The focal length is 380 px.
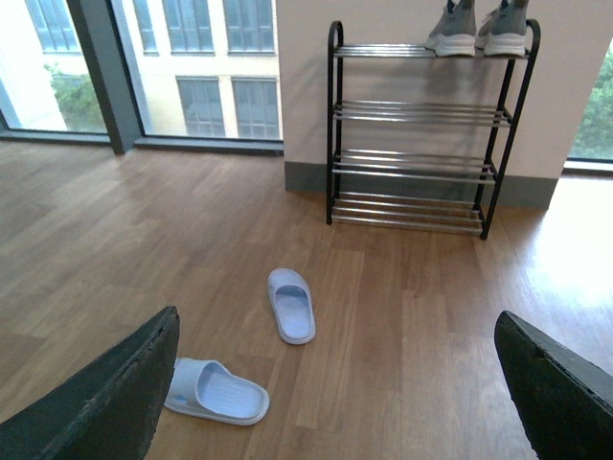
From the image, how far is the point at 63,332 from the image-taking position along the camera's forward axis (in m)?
0.83

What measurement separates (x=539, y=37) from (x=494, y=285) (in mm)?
582

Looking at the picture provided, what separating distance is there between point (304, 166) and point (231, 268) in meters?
0.48

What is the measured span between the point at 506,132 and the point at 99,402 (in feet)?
4.40

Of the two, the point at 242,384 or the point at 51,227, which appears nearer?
the point at 242,384

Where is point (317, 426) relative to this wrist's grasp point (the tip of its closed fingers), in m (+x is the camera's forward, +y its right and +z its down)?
(0.551, 0.010, 0.308)

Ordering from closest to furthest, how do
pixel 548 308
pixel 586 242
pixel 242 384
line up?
pixel 242 384 < pixel 548 308 < pixel 586 242

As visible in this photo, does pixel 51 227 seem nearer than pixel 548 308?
No

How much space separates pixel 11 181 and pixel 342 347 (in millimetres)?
1436

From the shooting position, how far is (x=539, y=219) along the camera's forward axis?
3.994 feet

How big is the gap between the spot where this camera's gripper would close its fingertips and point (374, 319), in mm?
780

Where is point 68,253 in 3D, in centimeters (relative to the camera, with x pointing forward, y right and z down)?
(105.5, -66.5, 5.2)

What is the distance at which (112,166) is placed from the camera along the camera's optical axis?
1.56 m

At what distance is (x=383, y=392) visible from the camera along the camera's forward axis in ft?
2.30

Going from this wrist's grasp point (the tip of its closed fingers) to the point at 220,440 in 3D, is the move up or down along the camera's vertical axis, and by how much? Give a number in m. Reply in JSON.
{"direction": "down", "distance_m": 0.325}

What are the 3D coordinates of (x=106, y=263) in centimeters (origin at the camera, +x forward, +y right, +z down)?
(102.2, -53.9, 7.7)

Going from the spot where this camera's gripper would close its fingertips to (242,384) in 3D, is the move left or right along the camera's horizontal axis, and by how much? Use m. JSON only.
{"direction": "left", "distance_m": 0.125}

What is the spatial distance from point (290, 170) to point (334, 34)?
460mm

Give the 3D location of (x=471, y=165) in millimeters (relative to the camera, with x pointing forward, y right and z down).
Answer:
(1254, 544, -229)

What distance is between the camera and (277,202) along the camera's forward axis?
1302mm

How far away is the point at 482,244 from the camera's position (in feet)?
3.60

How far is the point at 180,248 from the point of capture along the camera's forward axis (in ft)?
3.53

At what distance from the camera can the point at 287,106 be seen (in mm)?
1210

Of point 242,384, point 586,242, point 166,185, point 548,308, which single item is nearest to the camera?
point 242,384

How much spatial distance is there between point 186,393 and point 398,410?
1.236ft

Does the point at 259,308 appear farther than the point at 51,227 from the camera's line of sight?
No

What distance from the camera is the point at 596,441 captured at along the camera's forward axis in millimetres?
68
